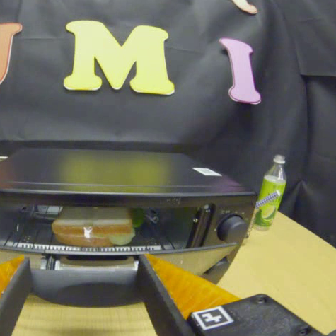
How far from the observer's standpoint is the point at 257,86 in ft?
2.738

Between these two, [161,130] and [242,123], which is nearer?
[161,130]

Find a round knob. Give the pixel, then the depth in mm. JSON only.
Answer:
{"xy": [231, 227], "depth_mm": 245}

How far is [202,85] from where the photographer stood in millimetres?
742

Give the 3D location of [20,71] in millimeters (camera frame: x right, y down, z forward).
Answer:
(-399, -339, 523)

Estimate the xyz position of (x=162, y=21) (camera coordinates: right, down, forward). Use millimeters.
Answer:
(40, -615, 704)

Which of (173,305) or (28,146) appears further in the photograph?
(28,146)

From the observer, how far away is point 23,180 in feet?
0.645

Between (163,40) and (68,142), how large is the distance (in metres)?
0.529

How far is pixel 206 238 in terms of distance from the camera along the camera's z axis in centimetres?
25.4

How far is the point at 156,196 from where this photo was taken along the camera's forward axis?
21.4 cm

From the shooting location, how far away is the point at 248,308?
0.076 m

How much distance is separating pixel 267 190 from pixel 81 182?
0.443 metres

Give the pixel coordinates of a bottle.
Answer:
[270,192]

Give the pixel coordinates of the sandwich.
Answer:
[91, 227]

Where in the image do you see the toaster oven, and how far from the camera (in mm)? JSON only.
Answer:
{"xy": [109, 196], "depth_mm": 199}

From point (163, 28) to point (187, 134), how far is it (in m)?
0.457

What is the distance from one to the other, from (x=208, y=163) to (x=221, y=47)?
514mm

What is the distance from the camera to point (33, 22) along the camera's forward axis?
52.3cm

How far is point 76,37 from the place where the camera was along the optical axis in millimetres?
588

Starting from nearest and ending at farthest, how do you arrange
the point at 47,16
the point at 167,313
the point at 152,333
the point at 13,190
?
the point at 167,313 < the point at 13,190 < the point at 152,333 < the point at 47,16
